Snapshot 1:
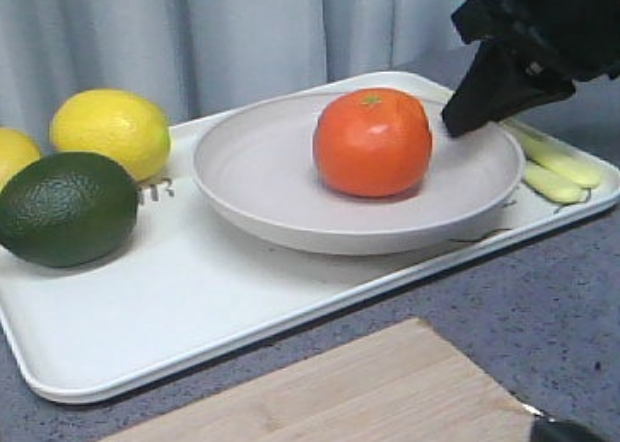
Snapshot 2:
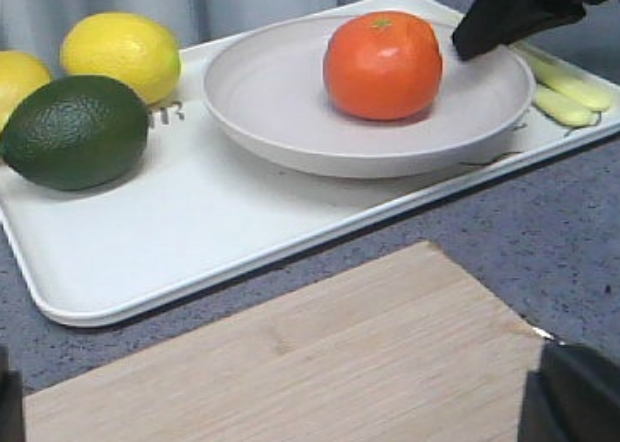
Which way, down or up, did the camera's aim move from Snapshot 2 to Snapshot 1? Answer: Up.
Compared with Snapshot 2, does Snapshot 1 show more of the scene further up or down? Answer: Up.
